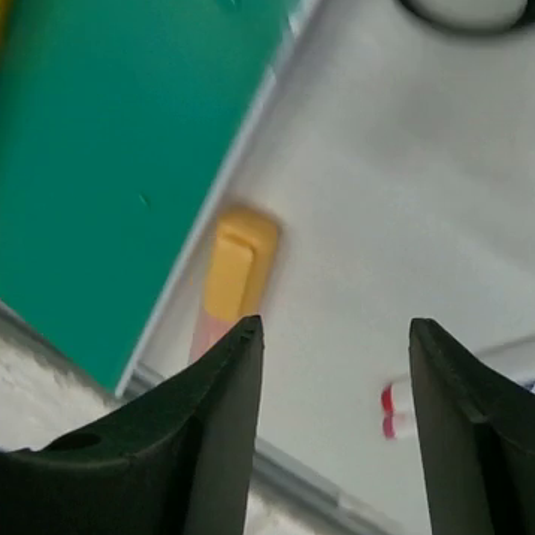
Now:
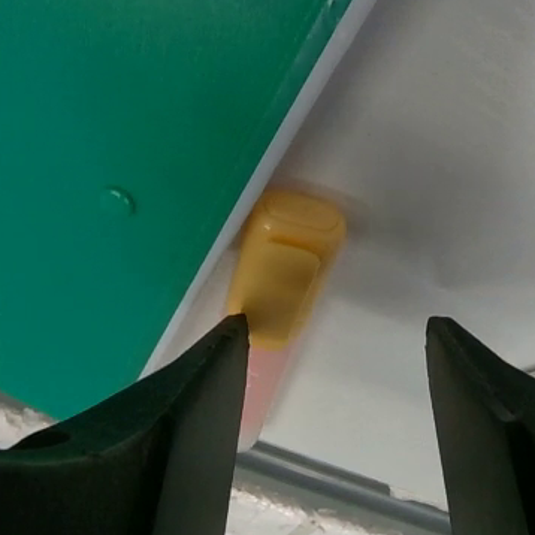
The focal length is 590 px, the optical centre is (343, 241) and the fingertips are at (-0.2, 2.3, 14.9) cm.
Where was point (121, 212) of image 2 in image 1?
[141, 210]
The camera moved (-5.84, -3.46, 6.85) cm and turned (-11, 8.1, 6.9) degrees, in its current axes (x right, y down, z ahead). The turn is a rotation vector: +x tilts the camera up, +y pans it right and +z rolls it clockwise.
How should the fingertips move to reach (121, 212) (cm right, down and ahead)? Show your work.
Match in image 1: (141, 210)
Lens distortion: small
With the camera's turn undone = (141, 210) rotated by (11, -8.1, -6.9) degrees = (26, 121)
Parallax in x = 26 - 121 = -95 px
Pixels from centre = 26 - 343 = -317 px
Depth = (focal length × move right - pixels from centre × move ahead) / parallax = (590 × (-5.84) - (-317) × 6.85) / (-95) = (-3445.6 - (-2171.45)) / (-95) = -1274.15 / (-95) = 13.4 cm
Right of the camera = (x - centre x) × depth / focal length = (121 - 343) × 13.4 / 590 = -5.0 cm
Down from the camera = (y - centre y) × depth / focal length = (212 - 241) × 13.4 / 590 = -0.7 cm
From the fingertips = (right, down, depth) - fingertips = (-5.0, -0.7, 13.4) - (-0.2, 2.3, 14.9) = (-4.8, -3.0, -1.5) cm
Between the fingers? no
